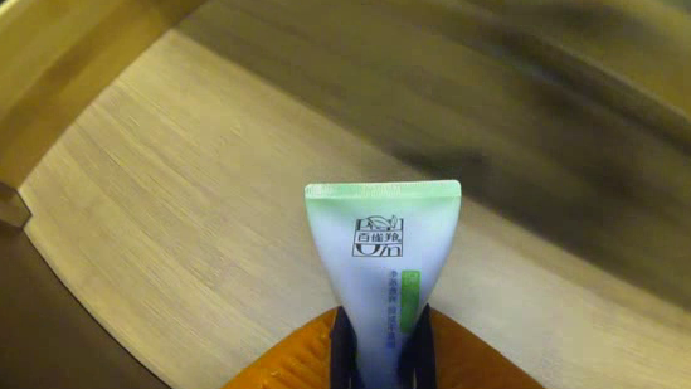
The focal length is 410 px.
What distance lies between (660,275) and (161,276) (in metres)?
0.240

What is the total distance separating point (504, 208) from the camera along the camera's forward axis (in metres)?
0.179

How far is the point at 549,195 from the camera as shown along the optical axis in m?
0.179

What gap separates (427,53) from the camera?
0.705 feet

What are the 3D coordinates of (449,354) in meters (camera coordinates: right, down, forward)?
(0.029, 0.054, 0.109)

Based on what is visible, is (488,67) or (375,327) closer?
(375,327)

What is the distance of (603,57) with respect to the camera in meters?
0.078

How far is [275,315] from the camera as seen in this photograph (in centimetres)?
17.1

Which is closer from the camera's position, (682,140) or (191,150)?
(682,140)

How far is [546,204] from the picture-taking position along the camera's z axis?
0.177 meters

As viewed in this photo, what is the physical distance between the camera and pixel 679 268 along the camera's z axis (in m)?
0.155

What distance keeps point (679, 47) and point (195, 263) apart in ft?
0.678

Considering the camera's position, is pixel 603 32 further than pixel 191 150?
No

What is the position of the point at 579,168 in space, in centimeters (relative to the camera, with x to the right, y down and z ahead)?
(11.6, -1.3, 18.2)

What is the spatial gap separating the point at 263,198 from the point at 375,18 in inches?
5.54

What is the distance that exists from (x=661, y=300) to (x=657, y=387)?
0.053 metres

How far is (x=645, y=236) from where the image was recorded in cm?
16.5
